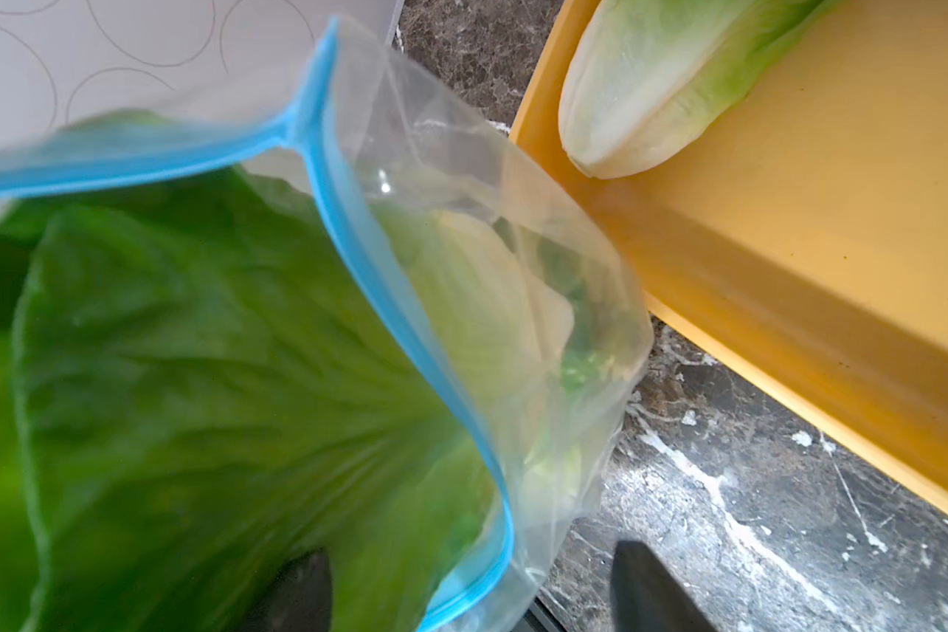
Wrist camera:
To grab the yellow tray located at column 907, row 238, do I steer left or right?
right
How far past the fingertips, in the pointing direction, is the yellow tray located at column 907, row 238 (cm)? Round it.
~18 centimetres
